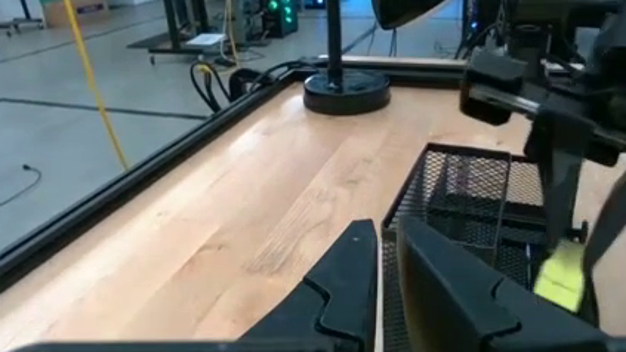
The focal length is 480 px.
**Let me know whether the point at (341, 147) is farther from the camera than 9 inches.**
yes

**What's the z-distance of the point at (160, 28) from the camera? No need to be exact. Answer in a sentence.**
From the lens, the point at (160, 28) is about 5.55 meters away.

